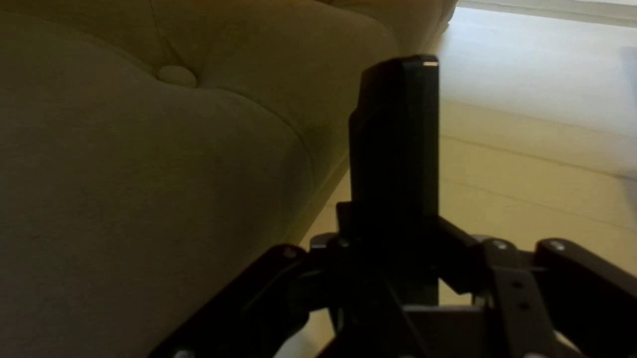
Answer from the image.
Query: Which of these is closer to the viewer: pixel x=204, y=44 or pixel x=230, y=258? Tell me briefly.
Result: Comparing pixel x=204, y=44 and pixel x=230, y=258, the smaller distance from the camera belongs to pixel x=230, y=258.
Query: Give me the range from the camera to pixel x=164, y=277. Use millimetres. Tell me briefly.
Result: The camera is separated from pixel x=164, y=277 by 127 millimetres.
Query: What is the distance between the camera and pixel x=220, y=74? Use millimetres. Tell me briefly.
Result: Looking through the camera, pixel x=220, y=74 is about 205 millimetres away.
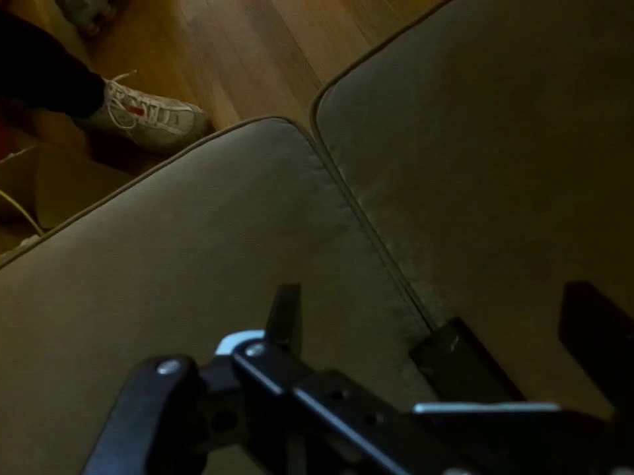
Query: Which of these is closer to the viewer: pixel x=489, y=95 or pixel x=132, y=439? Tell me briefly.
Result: Comparing pixel x=489, y=95 and pixel x=132, y=439, the smaller distance from the camera belongs to pixel x=132, y=439.
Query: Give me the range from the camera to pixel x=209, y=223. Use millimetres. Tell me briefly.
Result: The camera is separated from pixel x=209, y=223 by 444 millimetres.
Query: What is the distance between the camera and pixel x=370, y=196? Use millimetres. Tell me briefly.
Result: Looking through the camera, pixel x=370, y=196 is about 418 millimetres away.
